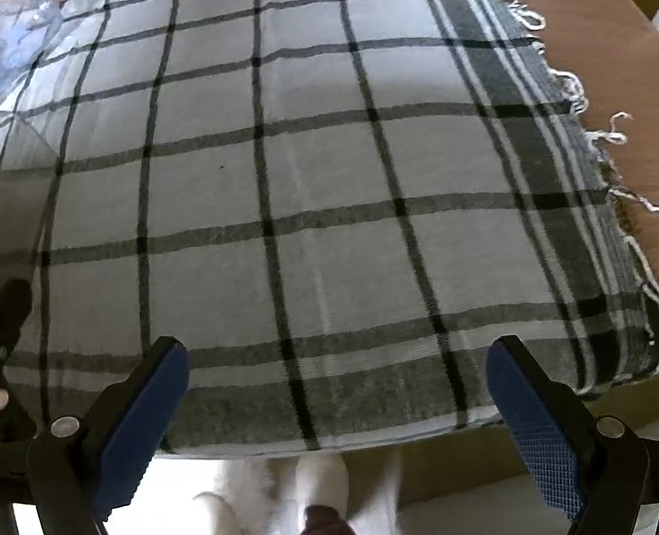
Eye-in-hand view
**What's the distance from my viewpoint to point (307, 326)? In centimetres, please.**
16.3

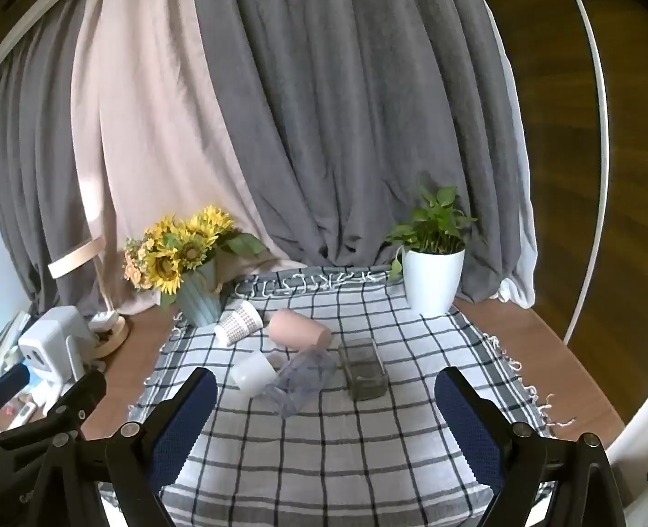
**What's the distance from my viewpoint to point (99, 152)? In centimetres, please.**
57.2

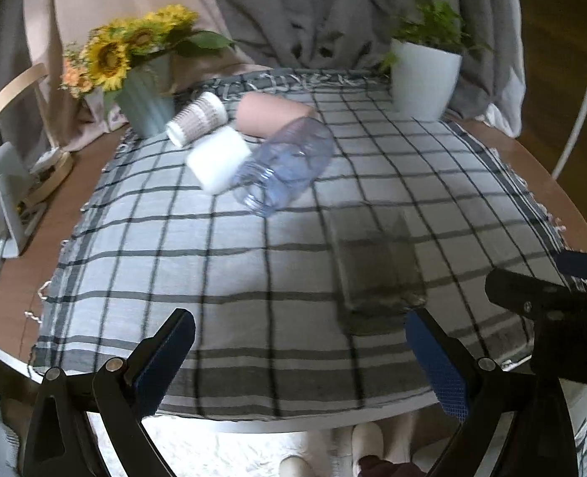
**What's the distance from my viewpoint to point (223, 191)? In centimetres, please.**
29.9

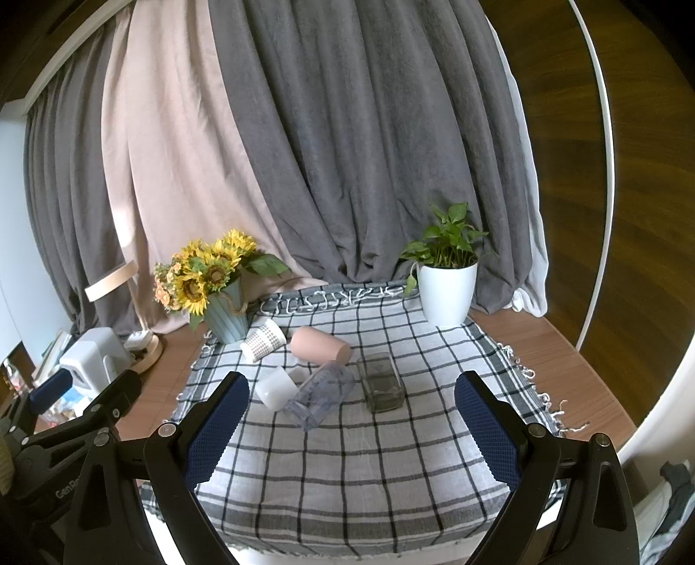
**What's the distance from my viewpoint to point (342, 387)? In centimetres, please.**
43.9

